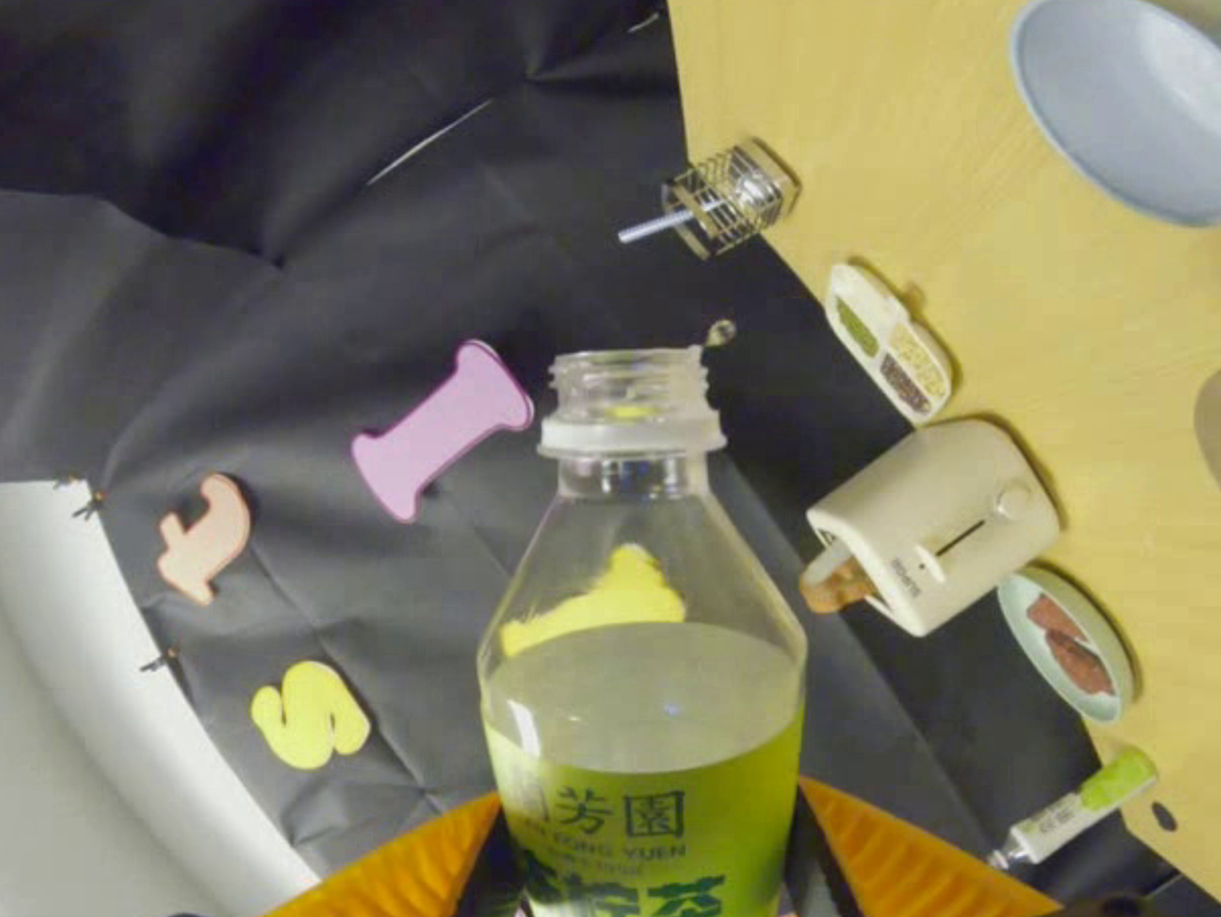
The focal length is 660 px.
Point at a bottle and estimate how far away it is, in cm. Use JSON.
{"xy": [641, 658], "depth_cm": 9.4}
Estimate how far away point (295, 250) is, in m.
0.856
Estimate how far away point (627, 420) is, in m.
0.098
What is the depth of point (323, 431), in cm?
90.9
